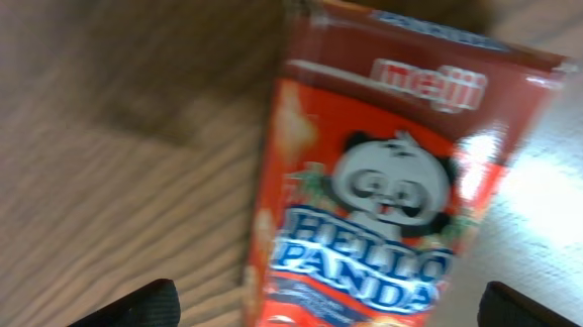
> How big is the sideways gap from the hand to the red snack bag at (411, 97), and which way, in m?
right by 0.021
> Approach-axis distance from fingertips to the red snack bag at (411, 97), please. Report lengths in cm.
0.8
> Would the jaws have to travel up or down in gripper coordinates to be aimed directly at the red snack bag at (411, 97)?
up
